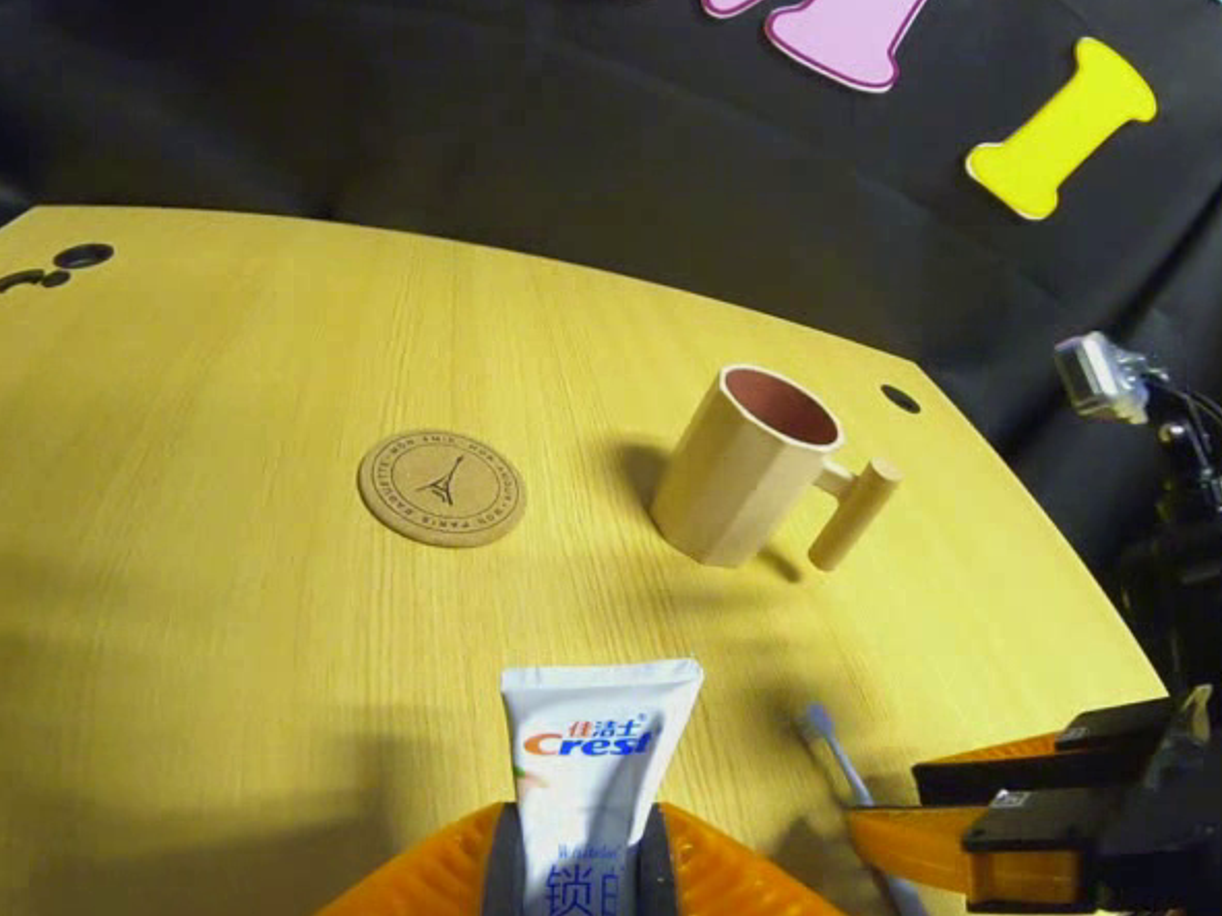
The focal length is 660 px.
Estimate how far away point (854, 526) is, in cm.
36.0
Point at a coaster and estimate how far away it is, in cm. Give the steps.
Location: (443, 489)
Endpoints: (358, 490), (526, 490)
Size in the image = 526 − 358 = 168 px
Actual size ≈ 9.3 cm
Distance = focal length × actual size / size in the image = 660 × 9.3 / 168 = 36.5 cm
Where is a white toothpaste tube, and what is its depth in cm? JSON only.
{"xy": [582, 840], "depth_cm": 12.1}
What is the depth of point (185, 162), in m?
0.44
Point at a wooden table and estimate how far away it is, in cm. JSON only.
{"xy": [96, 590], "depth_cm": 22.9}
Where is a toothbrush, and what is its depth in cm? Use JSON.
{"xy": [821, 730], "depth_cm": 31.4}
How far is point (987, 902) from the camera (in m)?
0.17
